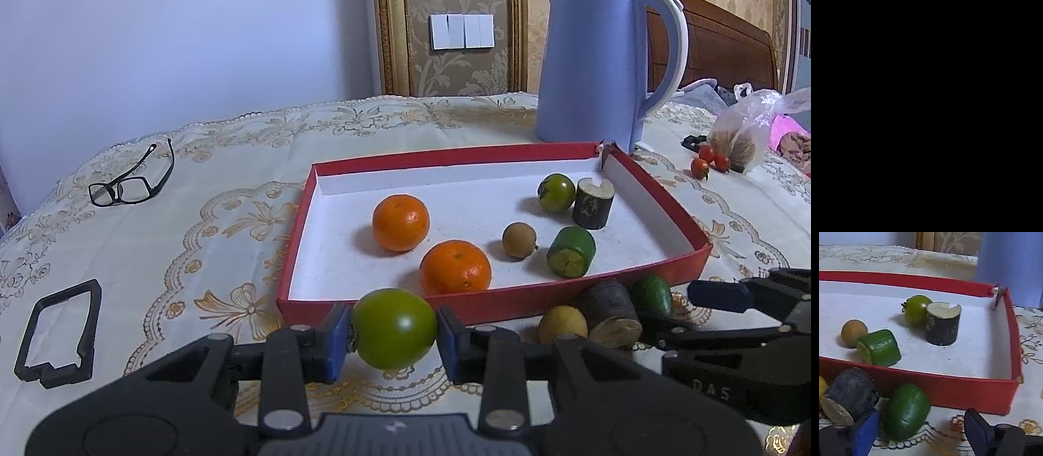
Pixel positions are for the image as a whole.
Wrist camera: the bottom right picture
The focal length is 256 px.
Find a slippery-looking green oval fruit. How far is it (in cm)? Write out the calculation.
Pixel: (905, 410)
Edge pixels: (887, 401), (919, 429)
Size in the image = √((919 − 887)² + (429 − 401)²) = 43 px
Real size ≈ 2.7 cm
Depth = focal length × real size ÷ size in the image = 256 × 2.7 ÷ 43 = 16.1 cm
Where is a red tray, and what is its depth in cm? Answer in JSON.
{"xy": [951, 388], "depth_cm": 17.3}
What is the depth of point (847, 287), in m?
0.346
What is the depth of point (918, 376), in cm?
16.9
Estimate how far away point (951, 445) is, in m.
0.161
